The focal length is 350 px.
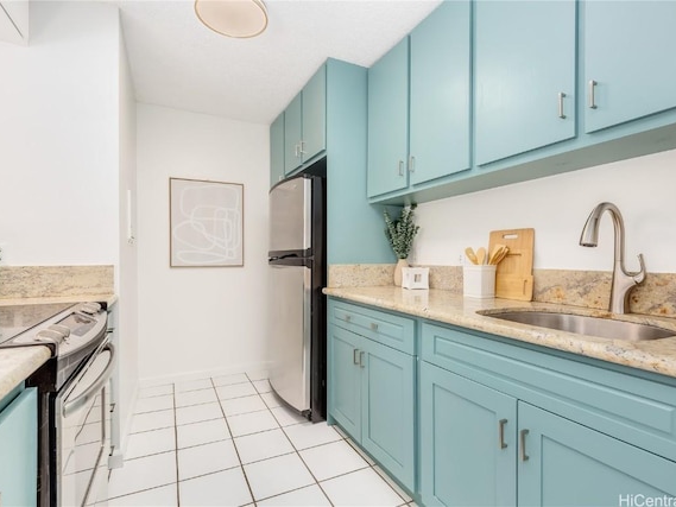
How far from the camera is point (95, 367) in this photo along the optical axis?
1152mm

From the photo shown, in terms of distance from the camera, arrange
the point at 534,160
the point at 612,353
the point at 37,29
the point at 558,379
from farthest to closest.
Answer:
the point at 37,29 > the point at 534,160 > the point at 558,379 > the point at 612,353

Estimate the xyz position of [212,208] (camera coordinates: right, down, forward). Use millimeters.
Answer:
(-1153, -413, 3159)

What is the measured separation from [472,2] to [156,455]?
9.16 ft

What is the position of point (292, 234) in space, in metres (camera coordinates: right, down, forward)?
(-0.31, -0.13, 2.38)

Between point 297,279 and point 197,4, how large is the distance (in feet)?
5.14

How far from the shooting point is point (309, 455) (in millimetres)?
1896

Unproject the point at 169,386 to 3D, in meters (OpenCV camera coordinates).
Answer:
(-1.44, 1.13, 2.94)

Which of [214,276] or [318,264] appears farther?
[214,276]

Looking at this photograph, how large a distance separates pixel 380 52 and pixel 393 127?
1.75 ft

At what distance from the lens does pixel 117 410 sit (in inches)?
70.5

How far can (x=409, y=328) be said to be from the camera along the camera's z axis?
152cm

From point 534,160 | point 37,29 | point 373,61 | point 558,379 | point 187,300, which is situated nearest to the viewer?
point 558,379

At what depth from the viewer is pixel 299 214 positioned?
229cm

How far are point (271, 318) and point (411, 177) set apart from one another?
1.56 metres

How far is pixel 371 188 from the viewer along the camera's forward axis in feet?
7.59

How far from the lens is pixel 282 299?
8.35ft

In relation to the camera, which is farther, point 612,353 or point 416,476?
point 416,476

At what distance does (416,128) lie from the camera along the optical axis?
6.34ft

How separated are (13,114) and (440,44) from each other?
2144 mm

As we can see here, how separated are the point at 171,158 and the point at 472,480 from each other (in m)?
3.11

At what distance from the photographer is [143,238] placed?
2.93m

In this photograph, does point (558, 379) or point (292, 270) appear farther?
point (292, 270)
